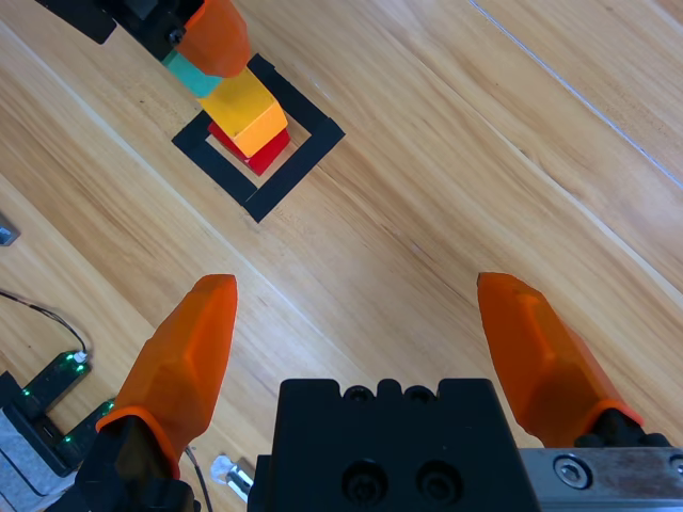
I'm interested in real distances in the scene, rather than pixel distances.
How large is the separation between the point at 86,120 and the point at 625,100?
17.58 inches

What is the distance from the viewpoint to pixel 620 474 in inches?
2.85

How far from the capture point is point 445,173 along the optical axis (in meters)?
0.338

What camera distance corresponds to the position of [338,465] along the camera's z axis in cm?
6.7

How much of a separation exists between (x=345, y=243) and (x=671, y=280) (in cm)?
26.2

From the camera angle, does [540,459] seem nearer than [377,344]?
Yes

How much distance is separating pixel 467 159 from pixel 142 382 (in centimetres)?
30.9

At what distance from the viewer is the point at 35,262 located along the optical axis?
0.341 m

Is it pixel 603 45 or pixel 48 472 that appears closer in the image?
pixel 48 472

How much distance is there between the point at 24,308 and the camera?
33.9 cm

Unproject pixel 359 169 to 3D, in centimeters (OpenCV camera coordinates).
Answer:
(1.4, -7.8, 34.0)

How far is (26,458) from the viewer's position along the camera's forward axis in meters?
0.312

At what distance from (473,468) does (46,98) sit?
16.84 inches

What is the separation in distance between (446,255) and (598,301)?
126 millimetres

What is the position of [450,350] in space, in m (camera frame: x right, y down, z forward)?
(0.087, 0.068, 0.330)

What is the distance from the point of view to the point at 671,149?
0.335 meters

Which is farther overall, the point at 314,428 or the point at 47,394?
the point at 47,394

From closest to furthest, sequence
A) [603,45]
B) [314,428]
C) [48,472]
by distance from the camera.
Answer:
1. [314,428]
2. [48,472]
3. [603,45]

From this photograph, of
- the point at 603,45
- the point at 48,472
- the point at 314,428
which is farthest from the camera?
the point at 603,45

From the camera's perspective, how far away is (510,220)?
0.335 m

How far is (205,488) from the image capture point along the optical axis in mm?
326

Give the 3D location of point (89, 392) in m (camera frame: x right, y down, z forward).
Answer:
(-0.203, 0.102, 0.333)

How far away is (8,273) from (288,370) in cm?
24.5
